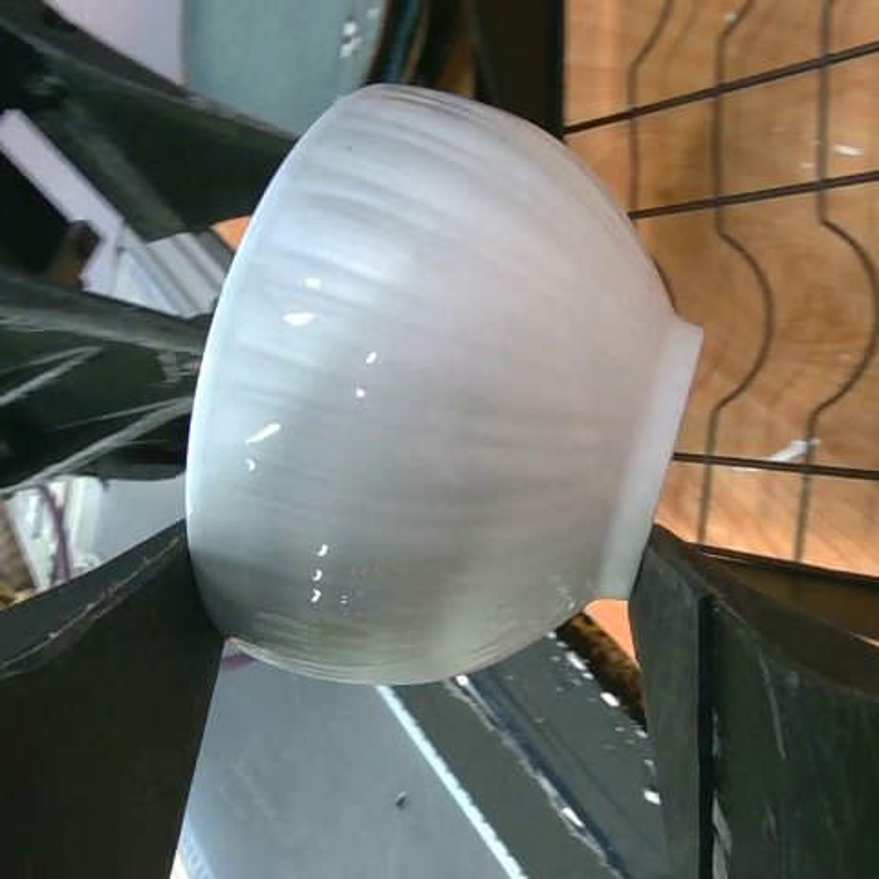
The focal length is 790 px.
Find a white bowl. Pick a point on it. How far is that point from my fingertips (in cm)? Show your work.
Where the fingertips would meet: at (429, 530), depth ≈ 14.9 cm
White bowl: at (449, 348), depth ≈ 10.7 cm
Ahead = object depth - fingertip depth = 10.7 - 14.9 = -4.2 cm
Right of the fingertips ≈ 0.4 cm
Down from the fingertips ≈ -3.0 cm
Distance = √(ahead² + right² + down²) = √((-4.2)² + 0.4² + (-3.0)²) = 5.2 cm
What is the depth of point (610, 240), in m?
0.124
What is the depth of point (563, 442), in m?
0.114
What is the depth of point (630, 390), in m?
0.119
